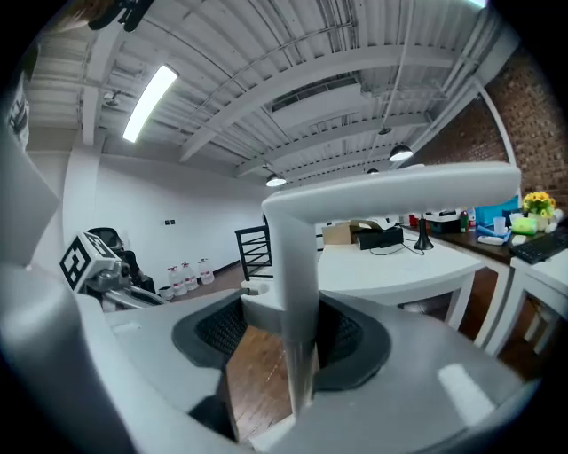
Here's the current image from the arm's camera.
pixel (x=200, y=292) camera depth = 210 cm
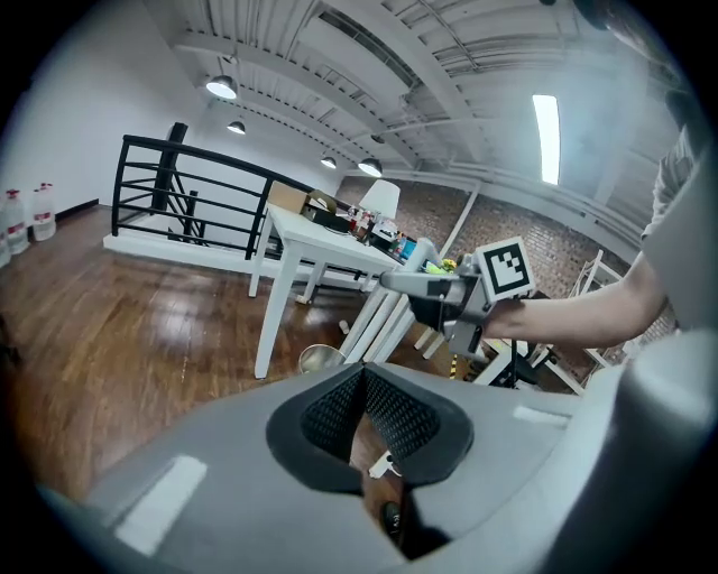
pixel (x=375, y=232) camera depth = 126 cm
